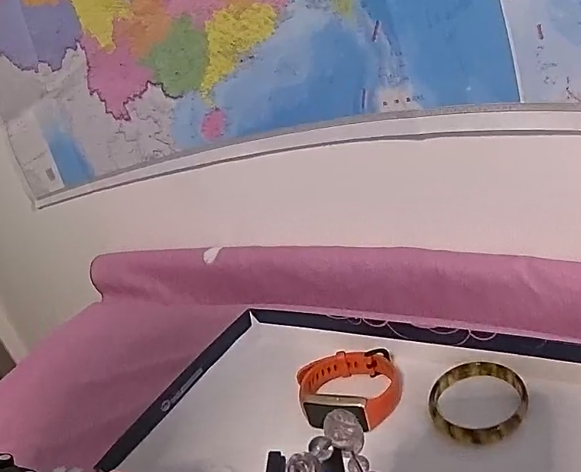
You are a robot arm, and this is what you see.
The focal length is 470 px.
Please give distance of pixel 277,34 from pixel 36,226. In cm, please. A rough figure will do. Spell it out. Sixty-six centimetres
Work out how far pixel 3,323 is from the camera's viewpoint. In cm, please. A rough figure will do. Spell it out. One hundred thirty-one centimetres
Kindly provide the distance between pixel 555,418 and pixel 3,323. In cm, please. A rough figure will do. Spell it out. One hundred fifty-four centimetres
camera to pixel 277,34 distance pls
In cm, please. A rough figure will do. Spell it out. Thirty-six centimetres
